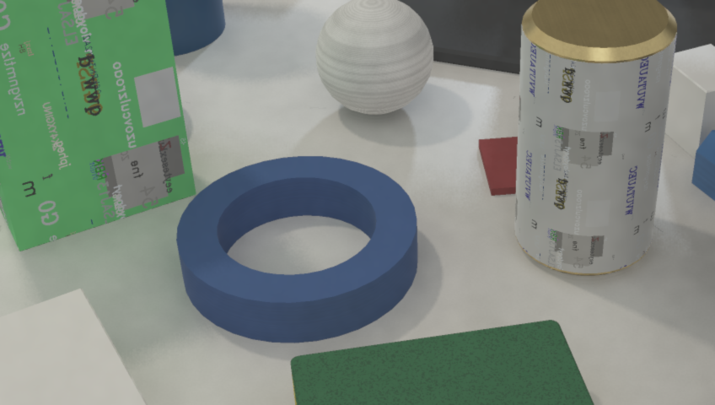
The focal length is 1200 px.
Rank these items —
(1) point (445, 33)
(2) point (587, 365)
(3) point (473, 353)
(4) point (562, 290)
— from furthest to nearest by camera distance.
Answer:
(1) point (445, 33) > (4) point (562, 290) > (2) point (587, 365) > (3) point (473, 353)

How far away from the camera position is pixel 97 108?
0.579 meters

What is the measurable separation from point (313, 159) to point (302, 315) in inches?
4.34

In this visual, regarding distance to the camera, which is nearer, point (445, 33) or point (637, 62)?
point (637, 62)

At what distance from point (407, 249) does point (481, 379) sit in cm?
9.4

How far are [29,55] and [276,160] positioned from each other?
0.134 m

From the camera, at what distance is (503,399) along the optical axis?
46.3cm

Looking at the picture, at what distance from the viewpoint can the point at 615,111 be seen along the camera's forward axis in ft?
1.660

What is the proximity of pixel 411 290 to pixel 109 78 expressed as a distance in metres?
0.177

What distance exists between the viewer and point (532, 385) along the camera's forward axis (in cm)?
46.9

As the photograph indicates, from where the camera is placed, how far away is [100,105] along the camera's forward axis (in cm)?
57.9

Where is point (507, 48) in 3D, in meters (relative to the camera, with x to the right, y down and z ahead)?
(0.090, -0.093, 0.723)

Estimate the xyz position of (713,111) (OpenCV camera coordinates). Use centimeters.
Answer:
(18.4, -4.7, 61.9)

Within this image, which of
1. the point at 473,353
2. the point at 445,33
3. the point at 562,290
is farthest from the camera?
the point at 445,33

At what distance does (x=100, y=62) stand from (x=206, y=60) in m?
0.187

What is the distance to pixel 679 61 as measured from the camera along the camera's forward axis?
0.636 meters

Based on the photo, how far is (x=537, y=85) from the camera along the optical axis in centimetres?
51.6

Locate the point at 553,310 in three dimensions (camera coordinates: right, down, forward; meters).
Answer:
(0.090, 0.049, 0.547)

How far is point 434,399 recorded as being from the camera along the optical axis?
46.5 cm

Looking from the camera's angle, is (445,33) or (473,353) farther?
(445,33)

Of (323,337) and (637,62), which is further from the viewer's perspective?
(323,337)

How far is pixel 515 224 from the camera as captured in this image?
582 mm

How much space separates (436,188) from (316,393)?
18.6 cm
